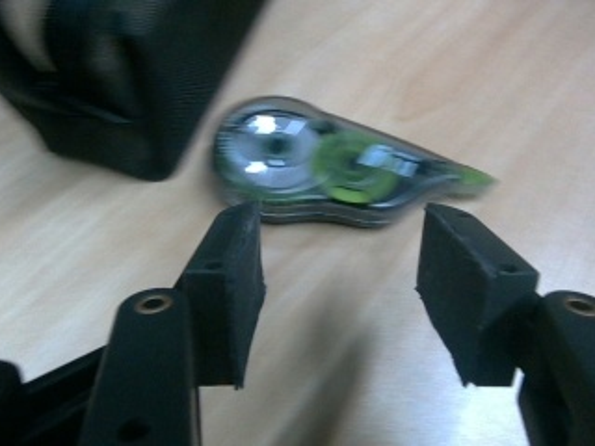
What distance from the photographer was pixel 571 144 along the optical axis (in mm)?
172

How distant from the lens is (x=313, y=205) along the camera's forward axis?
0.449 feet

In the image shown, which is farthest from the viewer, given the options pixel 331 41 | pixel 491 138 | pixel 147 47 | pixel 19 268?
pixel 331 41

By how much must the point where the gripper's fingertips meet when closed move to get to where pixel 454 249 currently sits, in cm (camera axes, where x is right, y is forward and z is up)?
(2.1, -3.0, 0.2)

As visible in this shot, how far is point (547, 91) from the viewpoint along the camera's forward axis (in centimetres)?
18.8

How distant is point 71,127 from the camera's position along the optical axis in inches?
5.02

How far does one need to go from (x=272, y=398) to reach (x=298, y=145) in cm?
8.3

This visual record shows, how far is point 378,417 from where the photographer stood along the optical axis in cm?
11.5

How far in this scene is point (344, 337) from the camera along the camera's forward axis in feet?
0.412

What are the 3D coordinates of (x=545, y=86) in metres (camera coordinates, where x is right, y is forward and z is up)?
(0.119, 0.190, 0.066)

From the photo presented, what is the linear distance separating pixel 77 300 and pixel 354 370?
0.291ft

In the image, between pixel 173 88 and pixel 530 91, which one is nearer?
pixel 173 88

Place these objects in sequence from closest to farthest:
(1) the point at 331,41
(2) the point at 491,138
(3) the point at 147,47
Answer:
(3) the point at 147,47, (2) the point at 491,138, (1) the point at 331,41

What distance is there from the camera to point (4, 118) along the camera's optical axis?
16.3 cm

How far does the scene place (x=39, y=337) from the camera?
0.121 m

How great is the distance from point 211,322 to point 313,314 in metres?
0.059

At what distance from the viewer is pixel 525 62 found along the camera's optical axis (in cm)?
19.8

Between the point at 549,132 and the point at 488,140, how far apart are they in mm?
30

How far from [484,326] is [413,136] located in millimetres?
112

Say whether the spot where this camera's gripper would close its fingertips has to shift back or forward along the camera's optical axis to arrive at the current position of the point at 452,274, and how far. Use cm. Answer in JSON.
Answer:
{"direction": "back", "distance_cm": 2.9}

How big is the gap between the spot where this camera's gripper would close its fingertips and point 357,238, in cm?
3.1

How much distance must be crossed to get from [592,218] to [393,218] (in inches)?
3.19

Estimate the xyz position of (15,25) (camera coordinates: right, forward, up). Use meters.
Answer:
(-0.069, 0.100, 0.049)

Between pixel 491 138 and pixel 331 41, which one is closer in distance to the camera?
pixel 491 138

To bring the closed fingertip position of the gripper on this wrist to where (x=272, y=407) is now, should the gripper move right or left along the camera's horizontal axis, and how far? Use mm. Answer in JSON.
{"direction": "left", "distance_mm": 19}

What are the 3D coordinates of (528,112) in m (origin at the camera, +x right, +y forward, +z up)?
(0.106, 0.181, 0.050)

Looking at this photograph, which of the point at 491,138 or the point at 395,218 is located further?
the point at 491,138
